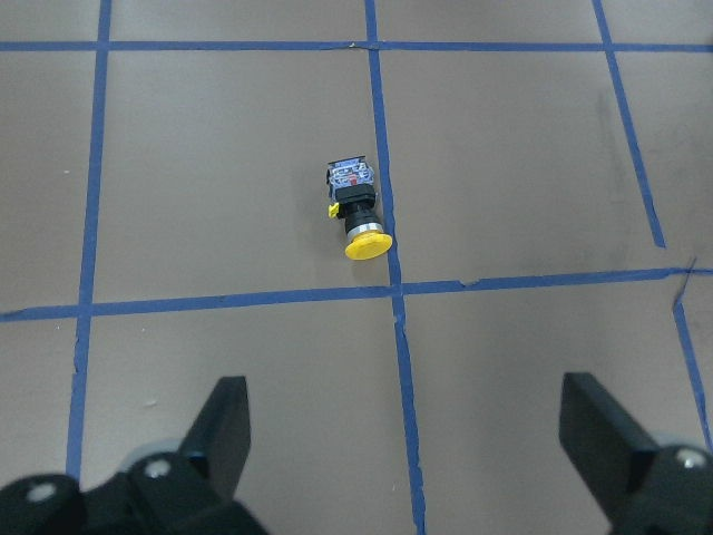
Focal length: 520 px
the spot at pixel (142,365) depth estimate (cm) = 38
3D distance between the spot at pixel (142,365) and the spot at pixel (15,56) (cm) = 29
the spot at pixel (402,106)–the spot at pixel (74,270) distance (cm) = 30
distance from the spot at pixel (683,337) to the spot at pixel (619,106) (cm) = 22
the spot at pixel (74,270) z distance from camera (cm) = 39
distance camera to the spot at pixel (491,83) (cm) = 49
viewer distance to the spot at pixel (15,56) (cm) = 44
